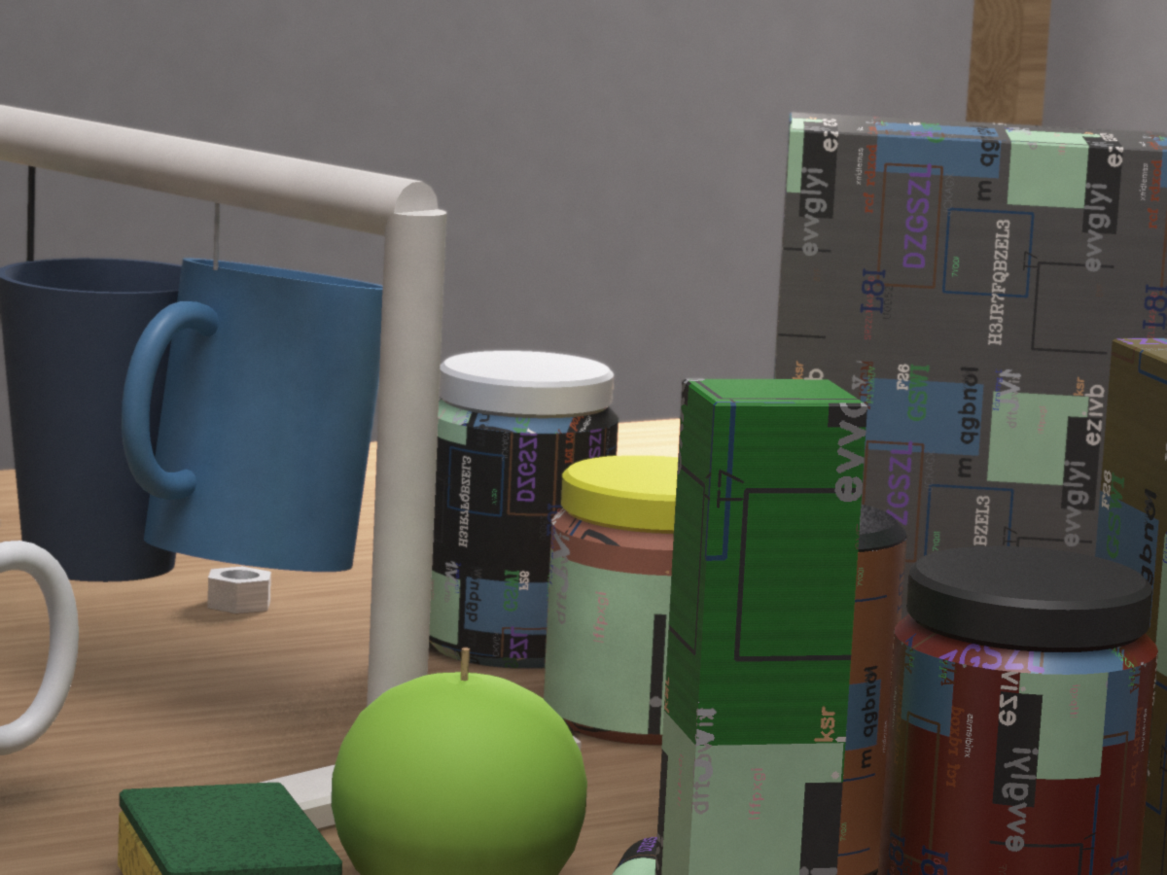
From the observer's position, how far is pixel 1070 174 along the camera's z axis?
1.427 metres

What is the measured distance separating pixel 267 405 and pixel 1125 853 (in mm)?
406

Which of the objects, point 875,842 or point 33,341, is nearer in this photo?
point 875,842

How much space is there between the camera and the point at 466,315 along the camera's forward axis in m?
4.668

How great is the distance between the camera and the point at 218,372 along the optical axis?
1314 mm

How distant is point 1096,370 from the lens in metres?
1.442

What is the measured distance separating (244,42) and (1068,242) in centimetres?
345.4

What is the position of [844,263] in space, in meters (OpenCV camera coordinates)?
(0.104, -0.069, 1.439)

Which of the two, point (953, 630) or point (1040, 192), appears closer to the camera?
point (953, 630)

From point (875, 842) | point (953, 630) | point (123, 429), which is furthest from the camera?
point (123, 429)

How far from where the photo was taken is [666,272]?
449.6 centimetres

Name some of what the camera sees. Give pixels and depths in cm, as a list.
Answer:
- nut (238,589): 152.0 cm
- mug (257,415): 131.1 cm

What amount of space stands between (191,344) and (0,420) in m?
3.862

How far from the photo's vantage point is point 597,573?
4.419ft

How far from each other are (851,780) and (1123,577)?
0.176 metres

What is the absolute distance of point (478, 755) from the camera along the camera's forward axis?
112.3 cm

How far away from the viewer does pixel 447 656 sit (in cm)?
147.1

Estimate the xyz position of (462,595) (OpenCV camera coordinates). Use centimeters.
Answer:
(-4.9, 6.4, 145.3)
